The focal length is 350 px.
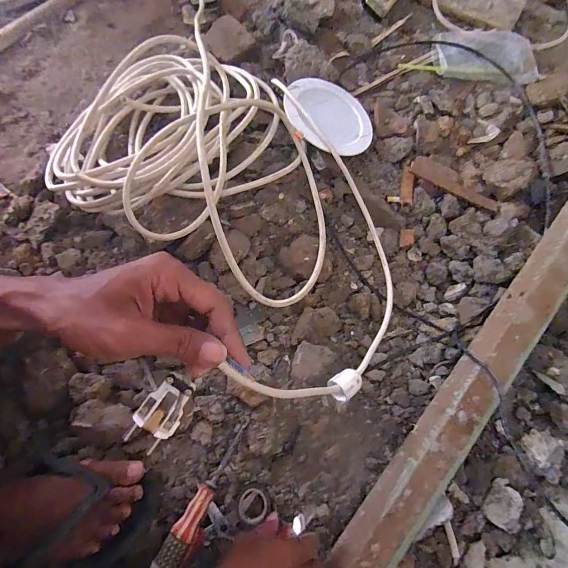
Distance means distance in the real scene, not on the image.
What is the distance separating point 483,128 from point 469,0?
1.093 feet

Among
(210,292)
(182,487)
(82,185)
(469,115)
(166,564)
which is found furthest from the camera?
(469,115)

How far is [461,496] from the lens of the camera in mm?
499

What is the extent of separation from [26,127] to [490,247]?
907 millimetres

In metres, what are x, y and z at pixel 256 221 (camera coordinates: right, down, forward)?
(-0.048, -0.110, 0.610)

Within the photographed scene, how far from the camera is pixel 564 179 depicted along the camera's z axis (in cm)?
66.5

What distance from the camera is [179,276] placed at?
22.6cm

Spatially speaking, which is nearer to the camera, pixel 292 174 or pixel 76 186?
pixel 76 186

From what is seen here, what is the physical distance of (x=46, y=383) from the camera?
512mm

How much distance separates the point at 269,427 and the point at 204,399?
0.337 feet

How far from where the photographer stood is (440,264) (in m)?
0.620

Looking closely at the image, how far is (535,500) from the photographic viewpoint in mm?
493

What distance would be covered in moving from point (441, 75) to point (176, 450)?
865 millimetres

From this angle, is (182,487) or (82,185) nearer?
(182,487)

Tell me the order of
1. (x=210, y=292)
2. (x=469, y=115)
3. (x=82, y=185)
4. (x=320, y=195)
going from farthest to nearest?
(x=469, y=115), (x=320, y=195), (x=82, y=185), (x=210, y=292)

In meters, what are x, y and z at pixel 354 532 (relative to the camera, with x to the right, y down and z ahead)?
(0.091, 0.319, 0.448)

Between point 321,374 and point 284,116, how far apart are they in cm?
43.6

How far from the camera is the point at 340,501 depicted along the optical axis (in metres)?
0.492

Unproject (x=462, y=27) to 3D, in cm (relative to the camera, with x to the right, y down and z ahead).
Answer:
(39.4, -56.8, 77.2)

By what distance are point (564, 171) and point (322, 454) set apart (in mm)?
691

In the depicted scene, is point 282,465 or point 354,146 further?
point 354,146

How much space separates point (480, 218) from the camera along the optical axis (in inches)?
25.54

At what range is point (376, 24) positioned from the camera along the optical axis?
2.570 feet
